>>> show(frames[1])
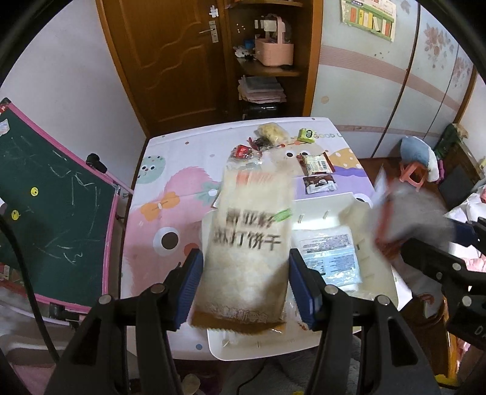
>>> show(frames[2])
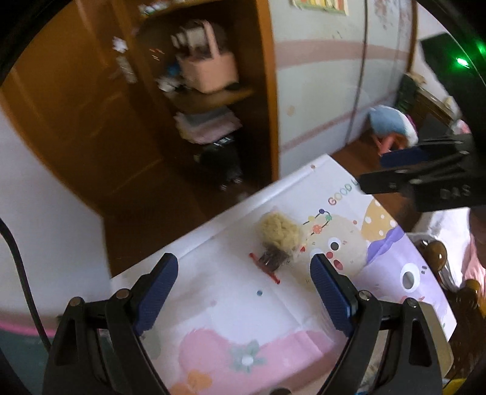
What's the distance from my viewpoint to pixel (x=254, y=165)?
approximately 43.8 inches

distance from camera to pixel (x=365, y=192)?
approximately 5.6 inches

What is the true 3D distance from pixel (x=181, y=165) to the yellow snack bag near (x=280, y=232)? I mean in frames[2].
approximately 49.3 inches

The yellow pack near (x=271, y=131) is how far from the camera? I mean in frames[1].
approximately 20.1 inches

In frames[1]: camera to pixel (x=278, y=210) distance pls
approximately 4.7 inches

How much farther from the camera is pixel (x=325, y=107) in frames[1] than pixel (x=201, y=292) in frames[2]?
23.3 inches

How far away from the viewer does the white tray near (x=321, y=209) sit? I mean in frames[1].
approximately 13.9 inches

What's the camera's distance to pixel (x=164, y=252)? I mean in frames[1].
approximately 14.7 inches

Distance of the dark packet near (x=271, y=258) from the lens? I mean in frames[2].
approximately 13.1 inches

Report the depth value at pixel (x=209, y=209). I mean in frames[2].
approximately 48.2 inches

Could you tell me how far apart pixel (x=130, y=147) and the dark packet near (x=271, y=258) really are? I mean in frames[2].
approximately 46.8 inches

